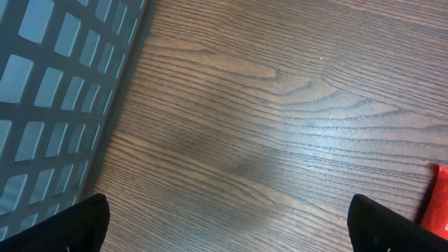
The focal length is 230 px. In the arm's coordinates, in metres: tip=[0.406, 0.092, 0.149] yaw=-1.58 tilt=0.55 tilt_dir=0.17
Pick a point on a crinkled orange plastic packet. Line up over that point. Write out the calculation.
Crinkled orange plastic packet: at (435, 220)
Where the gripper would land: (239, 168)
Gap right in the picture ≈ 0.182 m
Gap up in the picture ≈ -0.042 m
Picture right, in the arm's axes = (cos(yaw), sin(yaw)) = (cos(-1.58), sin(-1.58)) = (-0.009, -1.000)
Picture up, in the arm's axes = (-sin(yaw), cos(yaw)) = (1.000, -0.009)
Move = gap right × picture right + gap up × picture up = 0.182 × (-0.009, -1.000) + (-0.042) × (1.000, -0.009) = (-0.044, -0.182) m
New position = tip + move = (0.406, 0.092) + (-0.044, -0.182) = (0.362, -0.090) m
Distance to move = √((-0.044)² + (-0.182)²) = 0.187 m
Lined up before the move (within 0.02 m)? 0.187 ≥ 0.02, so no
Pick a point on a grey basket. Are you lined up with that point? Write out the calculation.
Grey basket: at (72, 42)
Where the gripper would land: (239, 168)
Gap right in the picture ≈ -0.104 m
Gap up in the picture ≈ 0.092 m
Picture right, in the arm's axes = (cos(yaw), sin(yaw)) = (cos(-1.58), sin(-1.58)) = (-0.009, -1.000)
Picture up, in the arm's axes = (-sin(yaw), cos(yaw)) = (1.000, -0.009)
Move = gap right × picture right + gap up × picture up = -0.104 × (-0.009, -1.000) + 0.092 × (1.000, -0.009) = (0.093, 0.103) m
New position = tip + move = (0.406, 0.092) + (0.093, 0.103) = (0.499, 0.195) m
Distance to move = √(0.093² + 0.103²) = 0.139 m
Lined up (within 0.02 m)? 0.139 ≥ 0.02, so no
